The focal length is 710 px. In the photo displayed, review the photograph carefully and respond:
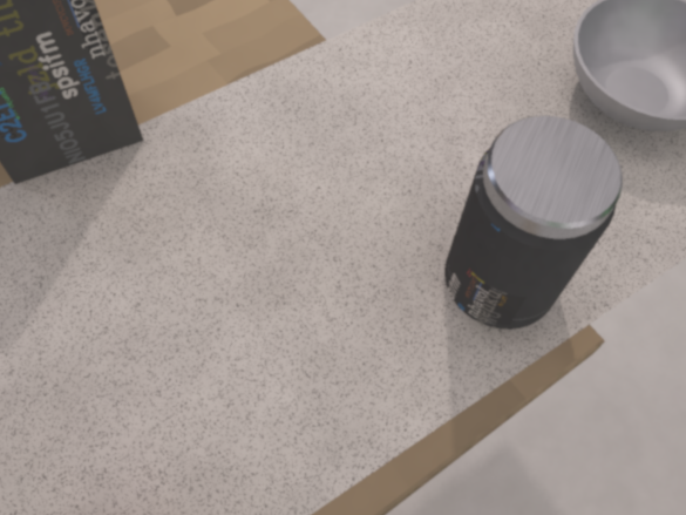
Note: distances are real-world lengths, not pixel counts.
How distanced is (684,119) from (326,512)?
14.74 inches

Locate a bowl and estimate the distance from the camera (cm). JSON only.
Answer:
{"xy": [657, 60], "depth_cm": 59.9}

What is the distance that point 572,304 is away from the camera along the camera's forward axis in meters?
0.496

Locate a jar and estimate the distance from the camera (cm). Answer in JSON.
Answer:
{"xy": [530, 219], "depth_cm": 36.8}

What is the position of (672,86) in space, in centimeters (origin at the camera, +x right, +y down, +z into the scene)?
(27.6, -14.3, 58.9)

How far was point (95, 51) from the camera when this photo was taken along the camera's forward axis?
462 millimetres

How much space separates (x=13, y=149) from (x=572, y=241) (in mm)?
377

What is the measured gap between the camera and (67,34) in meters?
0.442

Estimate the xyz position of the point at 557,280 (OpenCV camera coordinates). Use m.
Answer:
(0.128, 0.014, 0.420)

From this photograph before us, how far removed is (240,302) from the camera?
49.0 centimetres

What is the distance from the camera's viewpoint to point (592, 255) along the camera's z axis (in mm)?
515

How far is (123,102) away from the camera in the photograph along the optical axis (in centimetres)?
50.9

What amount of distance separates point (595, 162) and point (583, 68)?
182 mm

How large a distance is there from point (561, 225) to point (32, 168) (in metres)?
0.376

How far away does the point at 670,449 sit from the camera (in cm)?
108.8

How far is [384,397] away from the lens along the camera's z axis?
1.512 feet
